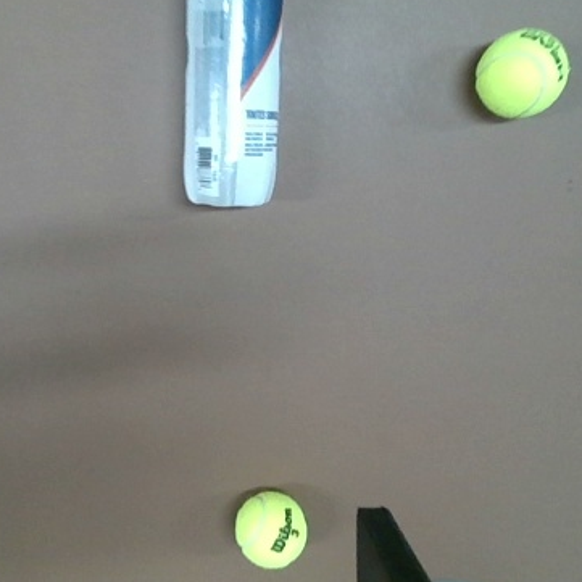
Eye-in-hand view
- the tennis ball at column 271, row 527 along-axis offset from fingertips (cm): 39.3
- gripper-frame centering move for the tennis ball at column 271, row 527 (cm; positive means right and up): [6.7, -20.7]
